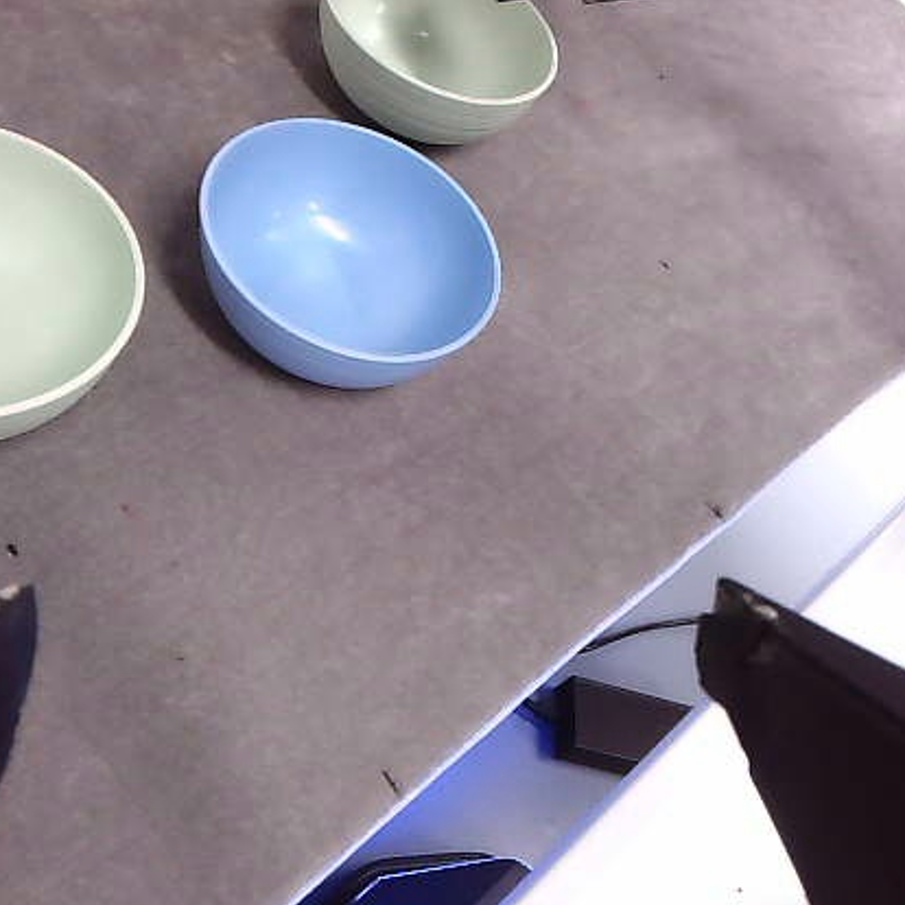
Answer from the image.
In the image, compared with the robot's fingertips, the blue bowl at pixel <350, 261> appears higher.
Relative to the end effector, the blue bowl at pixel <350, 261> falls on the left.
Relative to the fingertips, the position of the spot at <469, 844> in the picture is lower.
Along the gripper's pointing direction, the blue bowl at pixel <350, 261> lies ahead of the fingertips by 366 mm.
